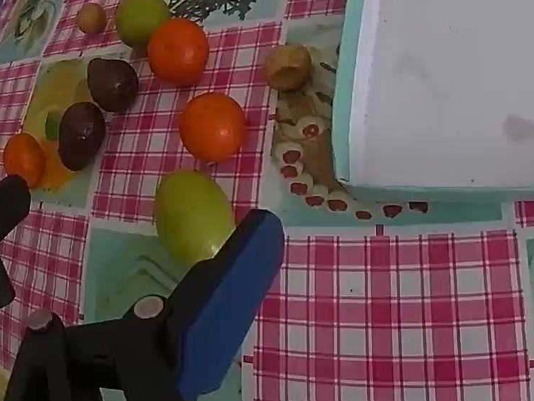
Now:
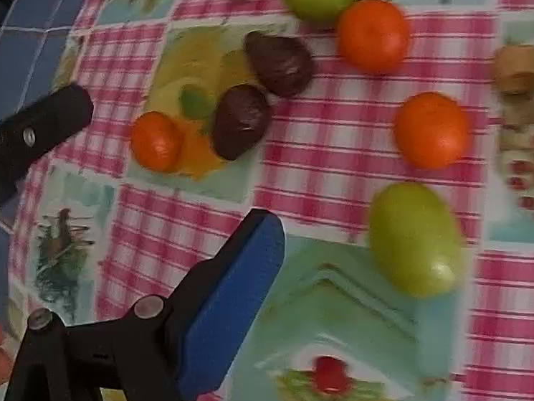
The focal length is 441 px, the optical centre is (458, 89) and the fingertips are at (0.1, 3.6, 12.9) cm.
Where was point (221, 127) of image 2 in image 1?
[64, 140]
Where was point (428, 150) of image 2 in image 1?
[204, 143]
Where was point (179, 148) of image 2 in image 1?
[42, 165]
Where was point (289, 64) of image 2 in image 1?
[113, 81]
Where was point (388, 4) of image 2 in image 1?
[194, 24]
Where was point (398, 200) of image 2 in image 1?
[174, 184]
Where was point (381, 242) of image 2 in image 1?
[163, 225]
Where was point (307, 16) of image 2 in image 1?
[133, 41]
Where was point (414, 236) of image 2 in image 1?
[183, 214]
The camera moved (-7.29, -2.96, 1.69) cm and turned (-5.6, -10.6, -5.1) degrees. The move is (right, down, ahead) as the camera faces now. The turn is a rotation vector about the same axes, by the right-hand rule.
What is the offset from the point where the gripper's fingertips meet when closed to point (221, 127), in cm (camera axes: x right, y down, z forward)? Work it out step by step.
Match in image 1: (64, 140)
Lens distortion: significant, but it mostly cancels in the depth
With the camera's turn undone = (64, 140) rotated by (5.6, 10.6, 5.1) degrees = (191, 66)
Disparity in y = 66 - 127 = -61 px
Pixels from centre = 66 - 89 = -23 px
Depth = (focal length × move down - pixels from centre × move ahead) / disparity = (441 × (-2.96) - (-23) × 1.69) / (-61) = (-1305.36 - (-38.87)) / (-61) = -1266.49 / (-61) = 20.8 cm
Right of the camera ≈ -12.5 cm
Down from the camera ≈ 2.0 cm
Offset = (right, down, depth) - fingertips = (-12.5, 2.0, 20.8) - (0.1, 3.6, 12.9) = (-12.6, -1.6, 7.9) cm
If I closed now, would that point be between the fingertips? no
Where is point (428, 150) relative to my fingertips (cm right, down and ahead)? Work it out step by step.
Match in image 1: (204, 143)
Lens distortion: too large to triangulate
Depth ≈ 18.5 cm
Right of the camera = (x - centre x) × depth / focal length = (428 - 458) × 18.5 / 441 = -1.3 cm
Down from the camera = (y - centre y) × depth / focal length = (150 - 89) × 18.5 / 441 = 2.6 cm
Offset = (right, down, depth) - fingertips = (-1.3, 2.6, 18.5) - (0.1, 3.6, 12.9) = (-1.4, -1.0, 5.6) cm
If I closed now, would that point be between the fingertips? no
